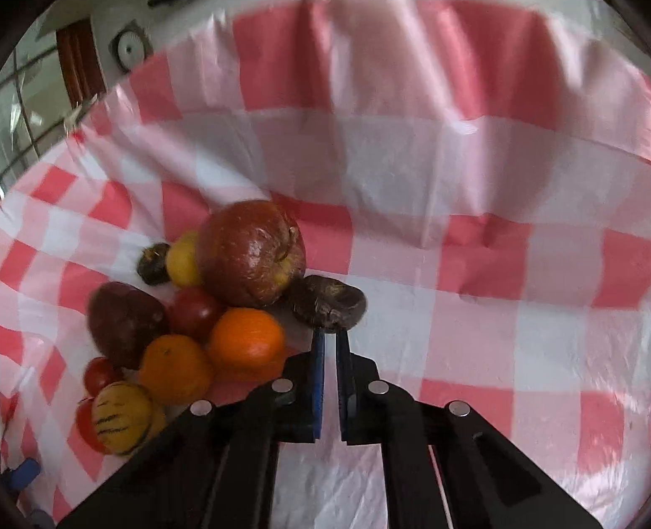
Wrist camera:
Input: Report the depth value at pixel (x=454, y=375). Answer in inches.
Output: Approx. 4.5 inches.
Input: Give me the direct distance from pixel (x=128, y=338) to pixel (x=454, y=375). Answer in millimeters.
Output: Approx. 180 millimeters.
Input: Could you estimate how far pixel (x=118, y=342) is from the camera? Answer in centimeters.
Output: Approx. 10.6 centimeters.
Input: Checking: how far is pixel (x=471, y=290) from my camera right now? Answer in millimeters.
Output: Approx. 141 millimeters.
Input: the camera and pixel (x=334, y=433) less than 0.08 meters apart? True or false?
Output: False.
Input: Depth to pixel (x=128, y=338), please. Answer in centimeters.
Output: Approx. 10.9 centimeters.
